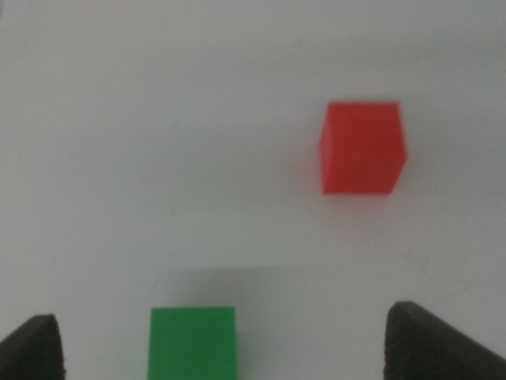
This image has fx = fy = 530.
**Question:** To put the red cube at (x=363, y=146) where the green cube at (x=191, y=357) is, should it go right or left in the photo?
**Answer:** Left

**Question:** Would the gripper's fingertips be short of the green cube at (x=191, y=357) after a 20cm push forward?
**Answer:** No

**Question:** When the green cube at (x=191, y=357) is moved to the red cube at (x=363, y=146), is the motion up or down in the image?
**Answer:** Up

